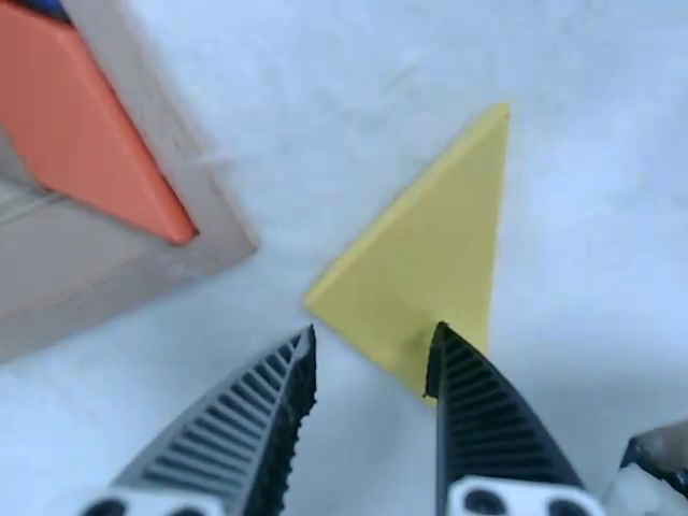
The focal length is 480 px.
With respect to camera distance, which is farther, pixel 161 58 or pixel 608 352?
pixel 608 352

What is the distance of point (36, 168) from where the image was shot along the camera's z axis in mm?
109

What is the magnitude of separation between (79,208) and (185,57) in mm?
46

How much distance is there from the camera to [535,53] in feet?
0.355

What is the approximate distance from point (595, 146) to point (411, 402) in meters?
0.086

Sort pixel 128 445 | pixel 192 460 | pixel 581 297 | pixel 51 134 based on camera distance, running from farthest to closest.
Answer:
1. pixel 128 445
2. pixel 581 297
3. pixel 51 134
4. pixel 192 460

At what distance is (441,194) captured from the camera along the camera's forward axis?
0.390 ft

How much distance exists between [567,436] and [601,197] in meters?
0.076

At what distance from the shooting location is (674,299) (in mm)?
131

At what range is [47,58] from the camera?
10.0cm

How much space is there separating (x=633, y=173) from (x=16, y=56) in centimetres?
14.0

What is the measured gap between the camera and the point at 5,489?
164mm

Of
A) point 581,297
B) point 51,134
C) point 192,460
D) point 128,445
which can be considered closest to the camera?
point 192,460

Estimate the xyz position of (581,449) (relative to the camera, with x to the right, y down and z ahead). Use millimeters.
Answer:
(74, 59, 152)

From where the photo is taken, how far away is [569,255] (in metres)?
0.127

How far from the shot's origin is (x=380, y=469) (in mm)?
157

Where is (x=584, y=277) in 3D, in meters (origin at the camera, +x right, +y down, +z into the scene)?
(0.064, 0.005, 0.129)

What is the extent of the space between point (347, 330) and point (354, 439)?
41mm

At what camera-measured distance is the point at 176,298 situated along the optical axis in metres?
0.134

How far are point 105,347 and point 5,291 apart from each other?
0.097ft

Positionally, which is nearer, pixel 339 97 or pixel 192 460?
pixel 192 460

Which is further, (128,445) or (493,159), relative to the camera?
(128,445)

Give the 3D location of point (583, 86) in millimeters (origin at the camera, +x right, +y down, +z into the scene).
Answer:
(54, -39, 111)
